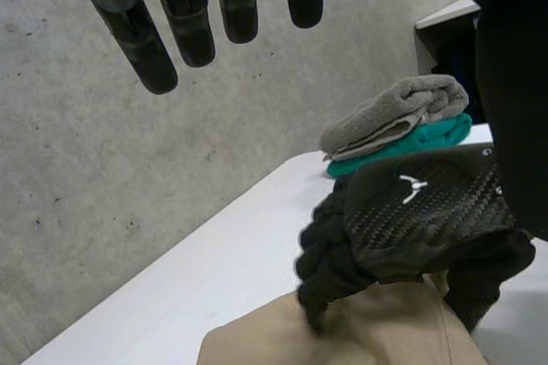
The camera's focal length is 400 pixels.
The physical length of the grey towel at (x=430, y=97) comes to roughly 0.248 metres.
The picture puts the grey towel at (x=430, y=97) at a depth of 0.611 metres.
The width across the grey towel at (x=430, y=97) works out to 0.068 metres.
